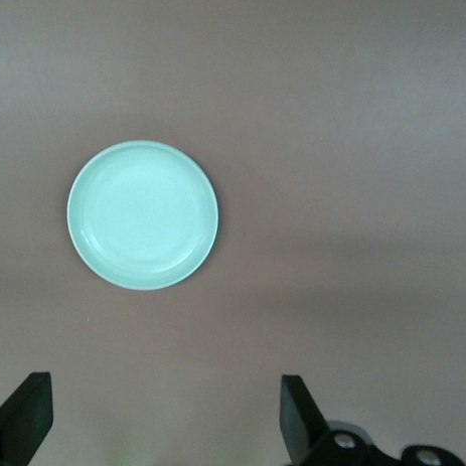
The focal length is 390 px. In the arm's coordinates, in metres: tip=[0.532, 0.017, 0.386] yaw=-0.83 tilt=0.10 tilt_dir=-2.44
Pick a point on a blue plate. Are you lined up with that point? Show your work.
Blue plate: pixel (143, 205)
Going straight down, the gripper lands at: (186, 225)
Gap right in the picture: about -0.058 m
Gap up in the picture: about 0.027 m
Picture right, in the arm's axes = (cos(yaw), sin(yaw)) = (cos(-0.83), sin(-0.83)) = (0.675, -0.738)
Picture up, in the arm's axes = (-sin(yaw), cos(yaw)) = (0.738, 0.675)
Move = gap right * picture right + gap up * picture up = -0.058 * (0.675, -0.738) + 0.027 * (0.738, 0.675) = (-0.019, 0.061) m
Target = tip + move = (0.532, 0.017) + (-0.019, 0.061) = (0.513, 0.078) m
Length of the move = sqrt((-0.019)^2 + 0.061^2) = 0.064 m
Lined up (within 0.02 m)? 0.064 >= 0.02, so no
